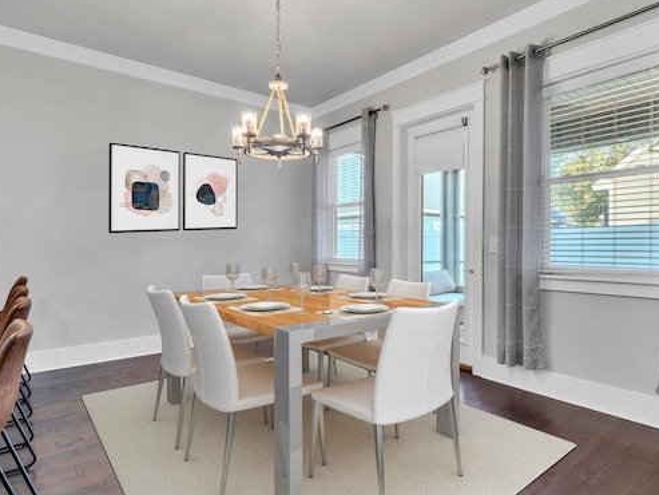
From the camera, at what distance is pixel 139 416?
112 inches

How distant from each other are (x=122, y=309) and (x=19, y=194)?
4.23 feet

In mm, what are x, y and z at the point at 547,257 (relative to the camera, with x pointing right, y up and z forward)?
(1615, -74, 3159)

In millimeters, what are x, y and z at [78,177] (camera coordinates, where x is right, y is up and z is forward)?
(-2231, 625, 4058)

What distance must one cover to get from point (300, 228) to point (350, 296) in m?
2.86

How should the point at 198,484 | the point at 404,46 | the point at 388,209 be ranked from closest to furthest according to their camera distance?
the point at 198,484 → the point at 404,46 → the point at 388,209

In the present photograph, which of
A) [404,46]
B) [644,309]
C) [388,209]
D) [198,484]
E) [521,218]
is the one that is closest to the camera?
[198,484]

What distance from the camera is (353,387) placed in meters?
2.04

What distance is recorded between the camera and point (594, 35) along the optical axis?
9.34 ft

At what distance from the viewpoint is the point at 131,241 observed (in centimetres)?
433

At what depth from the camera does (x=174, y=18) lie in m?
3.42

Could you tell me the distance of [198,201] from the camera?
4700 millimetres

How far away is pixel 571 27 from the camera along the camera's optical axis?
117 inches

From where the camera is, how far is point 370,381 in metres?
2.12

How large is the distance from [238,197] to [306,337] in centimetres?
343

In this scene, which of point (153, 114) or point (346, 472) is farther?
point (153, 114)

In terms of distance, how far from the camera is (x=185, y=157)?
182 inches

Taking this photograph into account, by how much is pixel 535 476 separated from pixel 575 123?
233cm

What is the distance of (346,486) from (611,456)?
140 cm

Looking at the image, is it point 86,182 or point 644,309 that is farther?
point 86,182

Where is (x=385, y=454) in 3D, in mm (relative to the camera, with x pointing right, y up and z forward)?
(297, -1079, 2273)

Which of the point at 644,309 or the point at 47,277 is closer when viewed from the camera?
the point at 644,309

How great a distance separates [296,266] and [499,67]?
2232 millimetres
